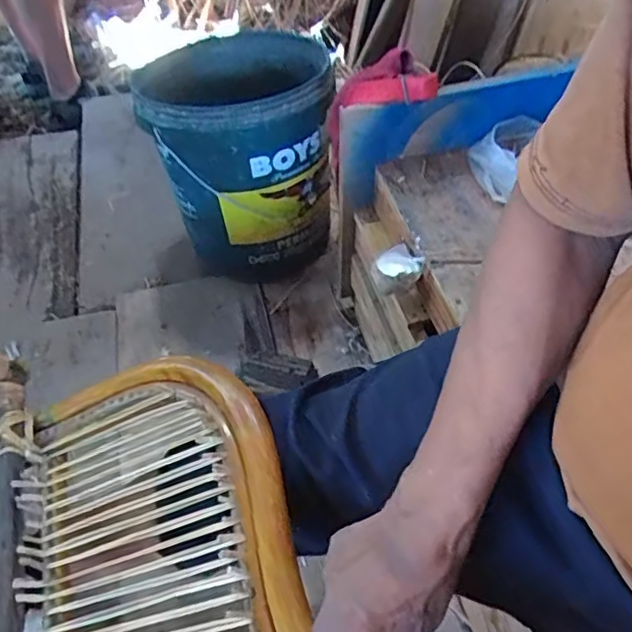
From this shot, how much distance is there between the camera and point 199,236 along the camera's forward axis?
98.3 cm

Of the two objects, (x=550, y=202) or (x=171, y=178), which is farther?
(x=171, y=178)

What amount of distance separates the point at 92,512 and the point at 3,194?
0.921m

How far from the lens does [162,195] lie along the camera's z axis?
1.176 m

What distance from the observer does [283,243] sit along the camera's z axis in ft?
3.165

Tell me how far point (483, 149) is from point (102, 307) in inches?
26.23

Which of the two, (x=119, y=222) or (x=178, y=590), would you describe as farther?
(x=119, y=222)

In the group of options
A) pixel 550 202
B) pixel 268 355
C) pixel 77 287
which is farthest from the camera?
pixel 77 287

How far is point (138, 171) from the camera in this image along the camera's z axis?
1243mm

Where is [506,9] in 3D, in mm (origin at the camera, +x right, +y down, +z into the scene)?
(414, -666, 1271)

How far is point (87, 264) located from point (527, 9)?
3.410ft

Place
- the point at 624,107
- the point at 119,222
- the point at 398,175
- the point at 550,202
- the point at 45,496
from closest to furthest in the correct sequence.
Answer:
the point at 624,107 → the point at 550,202 → the point at 45,496 → the point at 398,175 → the point at 119,222

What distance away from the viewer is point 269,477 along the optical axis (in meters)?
0.455

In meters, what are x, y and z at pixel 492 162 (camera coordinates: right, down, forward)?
(0.211, -0.183, 0.699)

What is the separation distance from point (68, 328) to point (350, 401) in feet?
2.151

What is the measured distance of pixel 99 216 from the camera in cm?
116.6

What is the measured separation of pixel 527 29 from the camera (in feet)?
4.058

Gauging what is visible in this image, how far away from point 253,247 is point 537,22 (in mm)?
800

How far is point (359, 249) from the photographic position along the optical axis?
833mm

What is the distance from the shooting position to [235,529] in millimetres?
447

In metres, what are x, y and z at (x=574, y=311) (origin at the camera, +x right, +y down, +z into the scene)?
(0.160, -0.003, 0.363)

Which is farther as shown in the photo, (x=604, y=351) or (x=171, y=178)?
(x=171, y=178)

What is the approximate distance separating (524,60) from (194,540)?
0.966m
